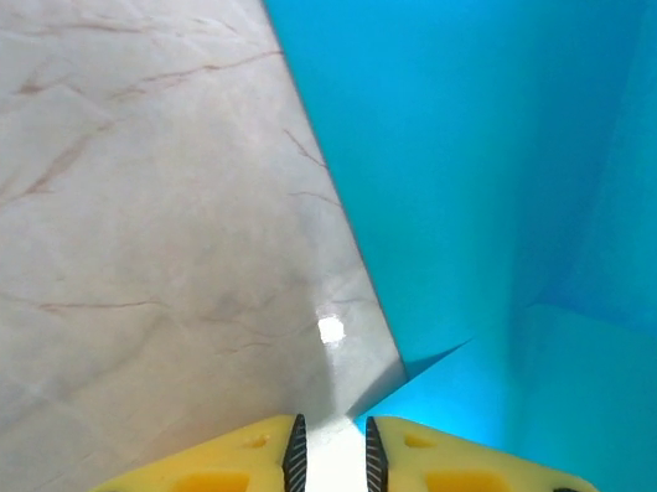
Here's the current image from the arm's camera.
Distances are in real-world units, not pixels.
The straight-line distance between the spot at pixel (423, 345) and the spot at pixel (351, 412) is 2 cm.
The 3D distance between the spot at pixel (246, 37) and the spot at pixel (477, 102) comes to 4 cm.
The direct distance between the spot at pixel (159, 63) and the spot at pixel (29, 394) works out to 5 cm.
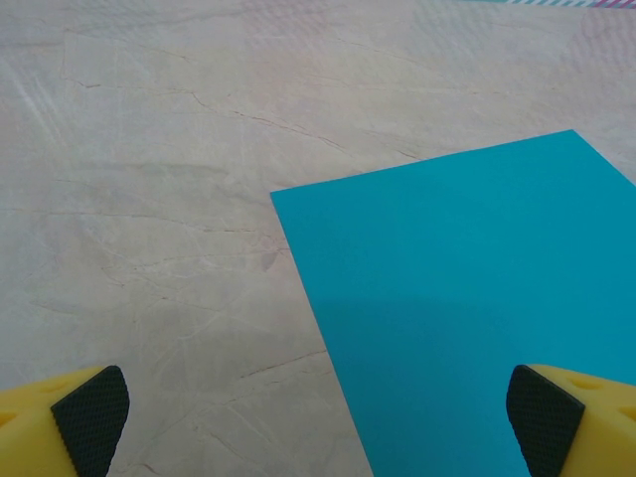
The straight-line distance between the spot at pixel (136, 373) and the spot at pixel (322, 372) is 7 cm.
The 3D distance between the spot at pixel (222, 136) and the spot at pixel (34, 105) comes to 12 cm.
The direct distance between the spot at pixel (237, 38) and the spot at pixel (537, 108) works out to 22 cm.
